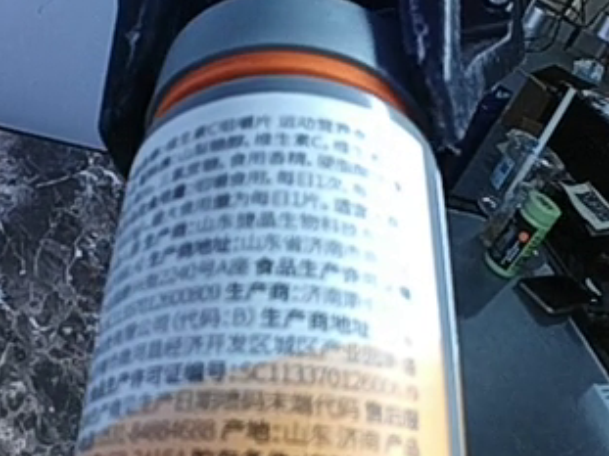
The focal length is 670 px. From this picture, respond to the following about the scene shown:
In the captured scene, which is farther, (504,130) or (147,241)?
(504,130)

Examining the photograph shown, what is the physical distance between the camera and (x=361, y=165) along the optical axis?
91mm

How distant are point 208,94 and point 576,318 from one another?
33.42 inches

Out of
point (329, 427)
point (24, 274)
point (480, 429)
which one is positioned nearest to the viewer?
point (329, 427)

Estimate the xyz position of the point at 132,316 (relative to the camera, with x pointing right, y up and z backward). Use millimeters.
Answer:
(-21, -11, -81)

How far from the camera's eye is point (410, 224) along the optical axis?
9.1 centimetres

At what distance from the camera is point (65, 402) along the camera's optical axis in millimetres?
428

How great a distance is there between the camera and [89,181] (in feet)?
2.059

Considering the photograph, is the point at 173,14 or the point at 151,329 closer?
the point at 151,329

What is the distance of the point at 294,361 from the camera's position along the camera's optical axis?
73mm

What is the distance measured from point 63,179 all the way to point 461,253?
0.498 m

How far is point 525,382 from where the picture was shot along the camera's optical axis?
691mm

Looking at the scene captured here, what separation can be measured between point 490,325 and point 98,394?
28.27 inches

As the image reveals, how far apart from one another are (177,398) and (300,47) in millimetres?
57

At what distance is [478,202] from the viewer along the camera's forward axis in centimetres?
98.1

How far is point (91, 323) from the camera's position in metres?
0.494

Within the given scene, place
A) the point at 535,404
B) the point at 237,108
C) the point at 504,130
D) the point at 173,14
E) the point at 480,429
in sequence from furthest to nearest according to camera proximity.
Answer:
the point at 504,130, the point at 535,404, the point at 480,429, the point at 173,14, the point at 237,108

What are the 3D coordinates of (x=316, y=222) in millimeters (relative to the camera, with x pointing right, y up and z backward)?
(1, 1, -83)

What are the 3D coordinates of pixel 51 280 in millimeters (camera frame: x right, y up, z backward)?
(-198, -44, -505)

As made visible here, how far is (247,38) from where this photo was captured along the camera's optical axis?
0.338 feet

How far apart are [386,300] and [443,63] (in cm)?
4.5

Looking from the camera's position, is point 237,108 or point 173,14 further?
point 173,14

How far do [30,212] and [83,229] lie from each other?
0.163 feet
